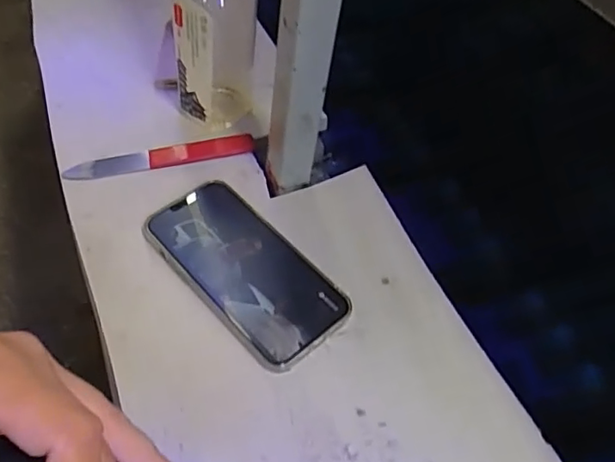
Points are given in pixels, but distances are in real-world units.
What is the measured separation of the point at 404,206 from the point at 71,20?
1.374ft

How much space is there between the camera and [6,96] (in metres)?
1.529

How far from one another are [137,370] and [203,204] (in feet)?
0.475

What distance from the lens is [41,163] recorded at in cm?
140.5

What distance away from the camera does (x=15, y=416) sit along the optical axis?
18.8cm

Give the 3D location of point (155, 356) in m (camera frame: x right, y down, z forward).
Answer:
(-0.104, 0.085, 0.384)

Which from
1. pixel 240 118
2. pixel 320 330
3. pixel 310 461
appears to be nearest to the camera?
pixel 310 461

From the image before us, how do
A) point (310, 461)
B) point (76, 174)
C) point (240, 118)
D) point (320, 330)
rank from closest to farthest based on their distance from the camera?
point (310, 461) < point (320, 330) < point (76, 174) < point (240, 118)

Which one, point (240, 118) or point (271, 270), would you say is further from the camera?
point (240, 118)

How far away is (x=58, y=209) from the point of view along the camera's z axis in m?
1.363

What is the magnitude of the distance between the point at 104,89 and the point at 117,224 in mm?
172

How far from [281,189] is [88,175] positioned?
16.8 centimetres

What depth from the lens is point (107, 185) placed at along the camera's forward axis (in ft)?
1.560

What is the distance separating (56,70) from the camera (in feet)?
1.825

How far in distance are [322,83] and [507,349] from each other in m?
0.269

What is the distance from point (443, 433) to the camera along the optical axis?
0.385m

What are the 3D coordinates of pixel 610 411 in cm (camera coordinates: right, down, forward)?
(23.3, 14.0, 48.2)

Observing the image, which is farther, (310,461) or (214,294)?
(214,294)

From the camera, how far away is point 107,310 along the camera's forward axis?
39.9cm

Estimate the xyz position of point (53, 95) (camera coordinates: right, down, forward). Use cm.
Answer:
(-24.6, -13.1, 53.0)

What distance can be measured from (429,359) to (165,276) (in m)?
0.198

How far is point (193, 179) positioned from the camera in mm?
480
